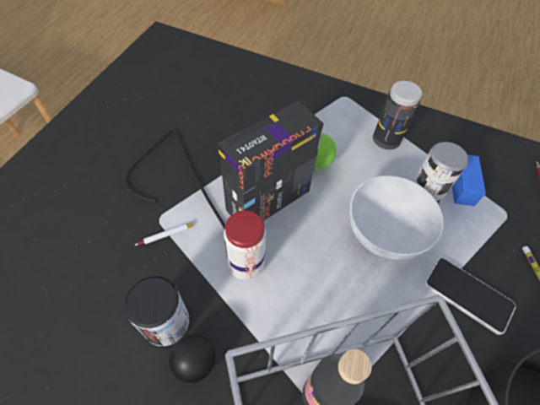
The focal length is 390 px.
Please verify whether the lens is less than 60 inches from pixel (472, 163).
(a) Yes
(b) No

(a) Yes

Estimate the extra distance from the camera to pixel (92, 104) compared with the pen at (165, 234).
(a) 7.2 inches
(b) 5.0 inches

(a) 7.2 inches

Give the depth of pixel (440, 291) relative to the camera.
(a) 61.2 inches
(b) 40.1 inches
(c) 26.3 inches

(c) 26.3 inches

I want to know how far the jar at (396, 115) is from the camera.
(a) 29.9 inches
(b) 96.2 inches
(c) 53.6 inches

(a) 29.9 inches

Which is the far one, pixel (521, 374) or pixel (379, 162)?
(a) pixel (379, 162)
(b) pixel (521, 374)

(a) pixel (379, 162)

